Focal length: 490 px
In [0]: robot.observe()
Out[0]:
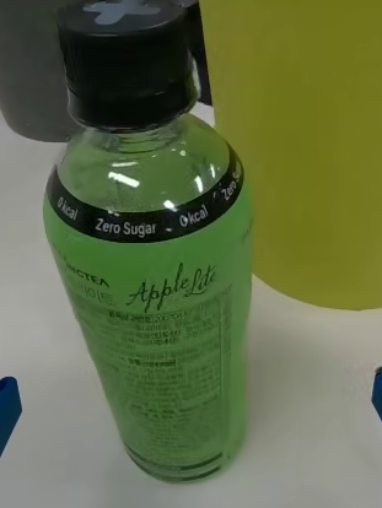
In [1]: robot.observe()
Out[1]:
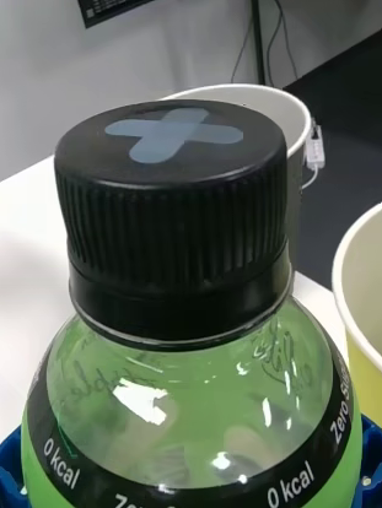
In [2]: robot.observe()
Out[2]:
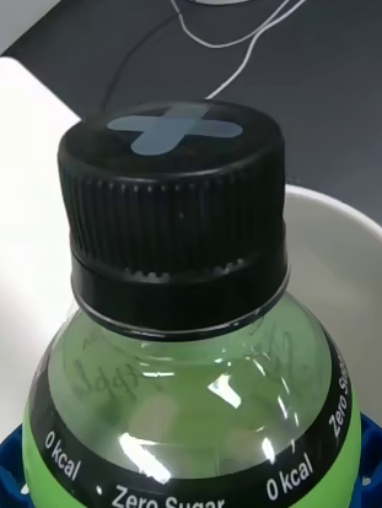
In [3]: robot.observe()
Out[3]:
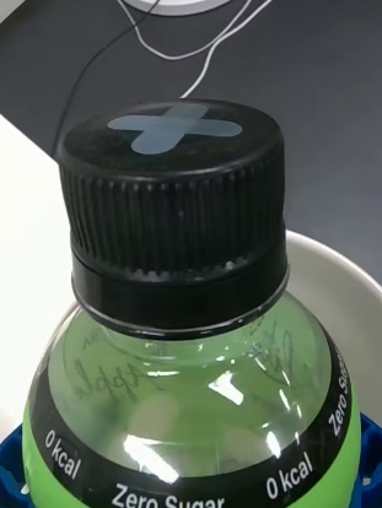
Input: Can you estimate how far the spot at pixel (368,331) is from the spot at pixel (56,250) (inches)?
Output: 14.3 inches
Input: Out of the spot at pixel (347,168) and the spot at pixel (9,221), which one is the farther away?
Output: the spot at pixel (347,168)
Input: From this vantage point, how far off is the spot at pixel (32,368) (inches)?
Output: 19.3 inches
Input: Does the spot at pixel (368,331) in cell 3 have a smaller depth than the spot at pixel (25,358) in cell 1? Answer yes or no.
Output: yes
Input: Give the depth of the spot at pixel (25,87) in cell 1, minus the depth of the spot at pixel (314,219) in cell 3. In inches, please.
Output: 19.3 inches
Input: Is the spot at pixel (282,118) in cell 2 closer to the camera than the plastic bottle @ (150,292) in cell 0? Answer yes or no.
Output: no
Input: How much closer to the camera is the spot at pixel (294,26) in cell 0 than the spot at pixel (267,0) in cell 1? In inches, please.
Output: 84.3 inches
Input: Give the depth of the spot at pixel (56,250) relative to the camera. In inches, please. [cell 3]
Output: 20.8 inches
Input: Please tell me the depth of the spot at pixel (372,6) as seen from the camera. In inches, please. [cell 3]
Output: 57.6 inches
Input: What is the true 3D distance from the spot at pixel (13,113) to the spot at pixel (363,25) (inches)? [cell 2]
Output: 47.9 inches
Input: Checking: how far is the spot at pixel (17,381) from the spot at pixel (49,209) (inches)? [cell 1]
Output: 14.4 inches
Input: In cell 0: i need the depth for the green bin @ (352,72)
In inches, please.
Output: 7.3 inches
